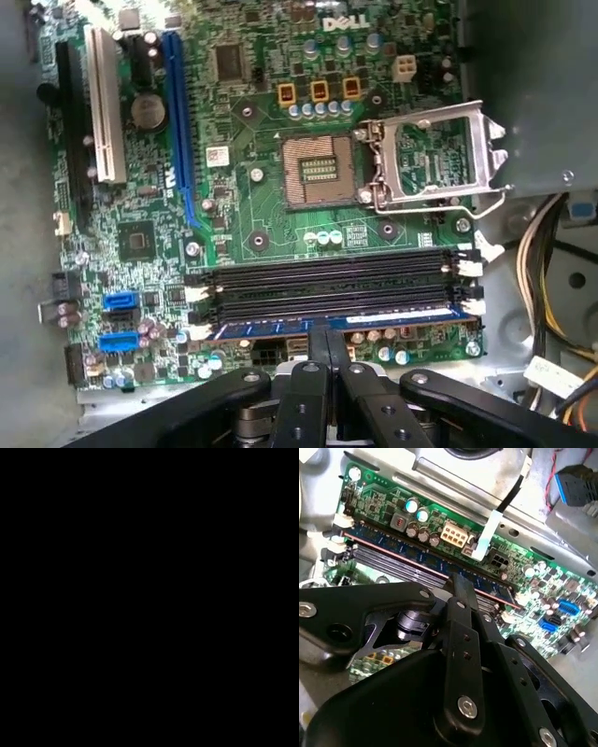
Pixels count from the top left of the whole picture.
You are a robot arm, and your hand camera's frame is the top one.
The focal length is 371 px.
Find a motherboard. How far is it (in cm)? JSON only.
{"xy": [253, 215], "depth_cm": 21.5}
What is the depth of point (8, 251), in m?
0.19
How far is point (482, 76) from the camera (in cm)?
20.4
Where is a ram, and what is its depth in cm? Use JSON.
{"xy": [280, 329], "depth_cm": 19.7}
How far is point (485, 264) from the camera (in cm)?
20.8
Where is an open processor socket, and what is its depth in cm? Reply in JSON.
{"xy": [321, 170], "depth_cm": 21.3}
